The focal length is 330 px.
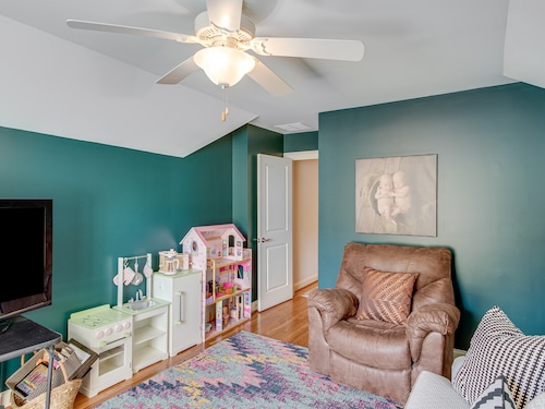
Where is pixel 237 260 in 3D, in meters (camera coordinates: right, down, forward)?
(-0.40, 0.64, 3.85)

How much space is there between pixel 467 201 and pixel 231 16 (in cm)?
255

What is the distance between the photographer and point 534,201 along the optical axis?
8.47 feet

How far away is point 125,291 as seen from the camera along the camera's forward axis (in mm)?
3087

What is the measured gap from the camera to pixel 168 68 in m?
2.39

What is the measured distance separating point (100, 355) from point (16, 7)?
90.7 inches

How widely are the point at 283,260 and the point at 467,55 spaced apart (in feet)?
10.7

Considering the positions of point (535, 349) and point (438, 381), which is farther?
point (438, 381)

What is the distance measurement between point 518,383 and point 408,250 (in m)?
1.78

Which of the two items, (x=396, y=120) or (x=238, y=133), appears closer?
(x=396, y=120)

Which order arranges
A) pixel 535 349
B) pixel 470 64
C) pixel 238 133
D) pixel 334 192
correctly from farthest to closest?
1. pixel 238 133
2. pixel 334 192
3. pixel 470 64
4. pixel 535 349

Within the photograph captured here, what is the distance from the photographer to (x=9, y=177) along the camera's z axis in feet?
7.69

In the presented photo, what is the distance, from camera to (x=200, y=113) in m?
3.17

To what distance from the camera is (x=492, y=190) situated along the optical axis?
275cm

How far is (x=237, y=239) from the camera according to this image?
3.95m

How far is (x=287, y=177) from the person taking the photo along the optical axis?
4655mm

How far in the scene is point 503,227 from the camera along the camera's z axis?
271 centimetres

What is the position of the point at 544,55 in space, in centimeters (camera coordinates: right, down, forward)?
(150, -83, 176)

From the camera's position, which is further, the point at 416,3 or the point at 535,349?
the point at 416,3

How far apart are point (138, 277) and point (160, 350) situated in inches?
26.9

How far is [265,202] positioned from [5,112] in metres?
2.74

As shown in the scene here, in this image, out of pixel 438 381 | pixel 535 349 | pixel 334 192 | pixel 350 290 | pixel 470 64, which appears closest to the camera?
pixel 535 349

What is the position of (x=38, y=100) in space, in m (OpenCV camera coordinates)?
(-1.54, -0.69, 2.23)
